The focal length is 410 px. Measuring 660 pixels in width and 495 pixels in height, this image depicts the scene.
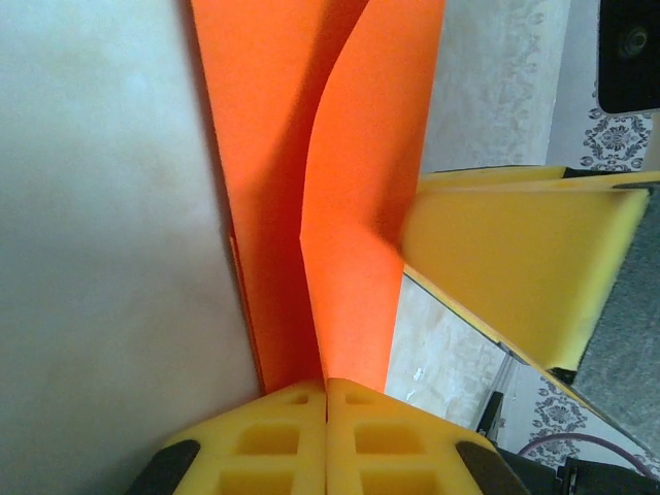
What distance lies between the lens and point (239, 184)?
70mm

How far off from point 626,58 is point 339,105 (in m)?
0.109

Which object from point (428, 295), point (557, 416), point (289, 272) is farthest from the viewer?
point (557, 416)

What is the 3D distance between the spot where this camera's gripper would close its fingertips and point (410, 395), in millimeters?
100

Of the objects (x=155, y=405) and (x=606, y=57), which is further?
(x=606, y=57)

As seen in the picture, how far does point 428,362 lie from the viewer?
0.195 metres

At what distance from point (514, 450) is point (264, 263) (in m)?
0.744

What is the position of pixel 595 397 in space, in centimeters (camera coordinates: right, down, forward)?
(4.9, 2.6, 7.2)

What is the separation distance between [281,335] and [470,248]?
0.138 ft

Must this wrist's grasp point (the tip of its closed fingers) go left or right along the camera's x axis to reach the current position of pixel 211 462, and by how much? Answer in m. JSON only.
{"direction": "left", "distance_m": 0.017}

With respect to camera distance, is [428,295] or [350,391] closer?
[350,391]

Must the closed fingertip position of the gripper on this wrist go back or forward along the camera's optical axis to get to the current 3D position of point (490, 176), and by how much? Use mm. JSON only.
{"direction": "forward", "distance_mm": 27}

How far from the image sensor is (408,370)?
0.565ft

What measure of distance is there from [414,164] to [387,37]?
0.095 ft

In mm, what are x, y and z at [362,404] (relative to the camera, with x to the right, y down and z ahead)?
(8, 30, 78)

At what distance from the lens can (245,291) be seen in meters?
0.077

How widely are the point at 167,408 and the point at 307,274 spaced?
0.037 metres

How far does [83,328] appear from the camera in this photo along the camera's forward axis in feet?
0.173

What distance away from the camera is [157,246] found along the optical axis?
60mm

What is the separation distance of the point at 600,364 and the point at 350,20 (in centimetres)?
7.8

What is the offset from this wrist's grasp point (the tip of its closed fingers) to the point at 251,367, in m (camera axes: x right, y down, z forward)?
(-0.016, -0.010, -0.010)

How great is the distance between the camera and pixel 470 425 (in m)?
0.343

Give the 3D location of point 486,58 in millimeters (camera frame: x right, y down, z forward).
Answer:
(79, -94, 195)

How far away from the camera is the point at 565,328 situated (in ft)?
0.223

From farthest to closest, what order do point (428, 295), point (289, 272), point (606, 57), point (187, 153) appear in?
point (428, 295) > point (606, 57) > point (289, 272) > point (187, 153)

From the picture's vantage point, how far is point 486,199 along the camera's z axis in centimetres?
7.7

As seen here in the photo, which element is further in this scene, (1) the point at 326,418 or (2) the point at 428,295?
(2) the point at 428,295
